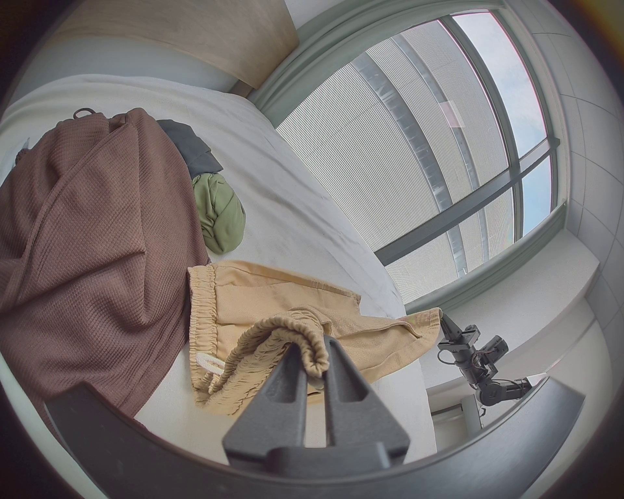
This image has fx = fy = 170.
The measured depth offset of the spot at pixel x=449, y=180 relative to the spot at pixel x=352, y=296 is 0.49 m.
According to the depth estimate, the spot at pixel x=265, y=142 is 0.61 m from the camera.
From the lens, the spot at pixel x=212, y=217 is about 0.22 m away.
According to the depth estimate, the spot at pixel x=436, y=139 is 0.85 m from the camera.
